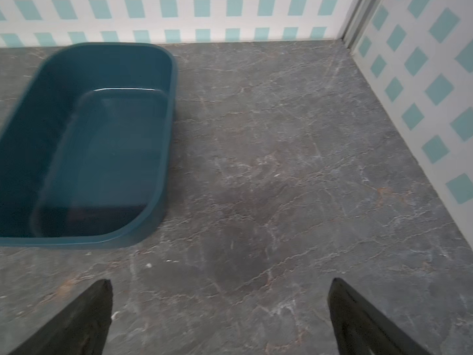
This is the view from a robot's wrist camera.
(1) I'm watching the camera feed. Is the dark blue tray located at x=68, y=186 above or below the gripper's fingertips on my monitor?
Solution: above
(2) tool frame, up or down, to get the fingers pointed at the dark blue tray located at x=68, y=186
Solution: down
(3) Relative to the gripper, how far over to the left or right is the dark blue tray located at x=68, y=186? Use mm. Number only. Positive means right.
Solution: -172
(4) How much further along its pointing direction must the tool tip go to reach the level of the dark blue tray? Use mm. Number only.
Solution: 160
